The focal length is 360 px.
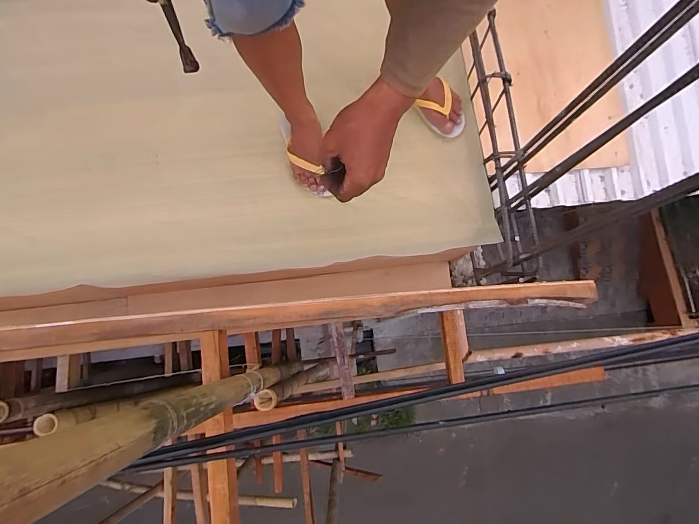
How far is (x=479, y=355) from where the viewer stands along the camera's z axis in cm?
201.0

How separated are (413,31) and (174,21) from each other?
18.56 inches

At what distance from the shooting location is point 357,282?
1.26 metres

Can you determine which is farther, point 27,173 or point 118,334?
point 27,173

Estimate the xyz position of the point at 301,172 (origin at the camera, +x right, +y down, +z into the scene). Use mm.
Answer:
(-119, -223, 897)

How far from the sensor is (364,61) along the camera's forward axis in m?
1.11

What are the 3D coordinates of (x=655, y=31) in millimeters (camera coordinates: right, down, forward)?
(398, -301, 467)

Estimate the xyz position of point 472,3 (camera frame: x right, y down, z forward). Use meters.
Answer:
(0.098, -0.206, 0.286)

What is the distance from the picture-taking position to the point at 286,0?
525 millimetres

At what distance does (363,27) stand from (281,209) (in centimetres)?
61.5

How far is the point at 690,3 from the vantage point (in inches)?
16.49

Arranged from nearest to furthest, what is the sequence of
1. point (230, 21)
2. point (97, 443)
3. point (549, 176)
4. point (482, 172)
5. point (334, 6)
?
point (97, 443) → point (230, 21) → point (549, 176) → point (482, 172) → point (334, 6)

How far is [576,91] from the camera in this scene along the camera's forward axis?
211.2cm

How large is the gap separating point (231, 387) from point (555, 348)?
6.589 feet

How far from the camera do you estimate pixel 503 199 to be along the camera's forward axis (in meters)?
0.85

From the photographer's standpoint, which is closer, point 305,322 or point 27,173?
point 305,322

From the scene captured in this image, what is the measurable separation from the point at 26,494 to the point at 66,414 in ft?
3.67

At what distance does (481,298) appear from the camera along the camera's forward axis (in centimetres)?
77.0

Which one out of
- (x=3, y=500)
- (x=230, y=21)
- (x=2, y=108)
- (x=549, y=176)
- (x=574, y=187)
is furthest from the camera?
(x=574, y=187)

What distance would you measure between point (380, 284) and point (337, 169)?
2.728 ft

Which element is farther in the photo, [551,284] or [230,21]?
[551,284]

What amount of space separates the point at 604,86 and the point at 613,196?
2008mm

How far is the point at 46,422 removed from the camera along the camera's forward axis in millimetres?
1033
